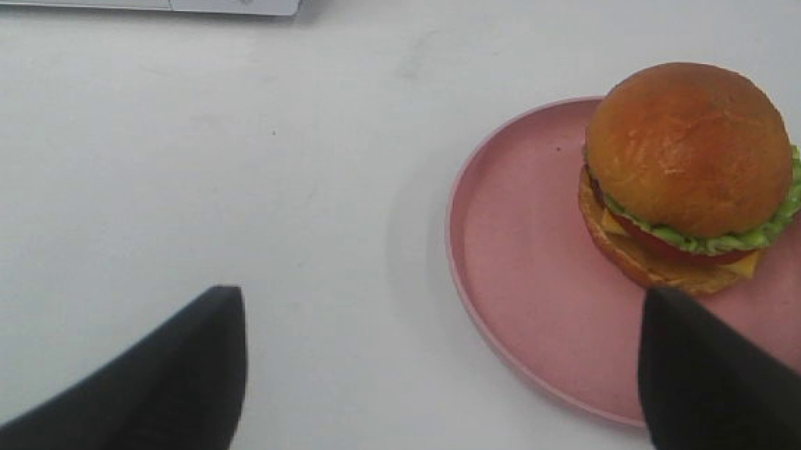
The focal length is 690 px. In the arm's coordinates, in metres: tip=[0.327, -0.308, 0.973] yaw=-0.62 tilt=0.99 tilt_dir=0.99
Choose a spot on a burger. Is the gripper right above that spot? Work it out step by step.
Burger: pixel (690, 173)
Spot straight below the gripper: below the image
Gap right in the image ≈ 0.113 m
Gap up in the image ≈ 0.142 m
Image right, in the arm's axes = (cos(yaw), sin(yaw)) = (cos(-0.62), sin(-0.62)) = (0.814, -0.581)
Image up, in the arm's axes = (-sin(yaw), cos(yaw)) = (0.581, 0.814)
Move = gap right × image right + gap up × image up = 0.113 × (0.814, -0.581) + 0.142 × (0.581, 0.814) = (0.174, 0.050) m
New position = tip + move = (0.327, -0.308) + (0.174, 0.050) = (0.501, -0.258) m
Distance to move = √(0.174² + 0.050²) = 0.181 m
Lined up (within 0.02 m)? 0.181 ≥ 0.02, so no
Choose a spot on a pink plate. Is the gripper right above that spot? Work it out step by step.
Pink plate: pixel (530, 279)
Spot straight below the gripper: below the image
Gap right in the image ≈ 0.042 m
Gap up in the image ≈ 0.127 m
Image right, in the arm's axes = (cos(yaw), sin(yaw)) = (cos(-0.62), sin(-0.62)) = (0.814, -0.581)
Image up, in the arm's axes = (-sin(yaw), cos(yaw)) = (0.581, 0.814)
Move = gap right × image right + gap up × image up = 0.042 × (0.814, -0.581) + 0.127 × (0.581, 0.814) = (0.108, 0.079) m
New position = tip + move = (0.327, -0.308) + (0.108, 0.079) = (0.435, -0.229) m
Distance to move = √(0.108² + 0.079²) = 0.134 m
Lined up (within 0.02 m)? 0.134 ≥ 0.02, so no
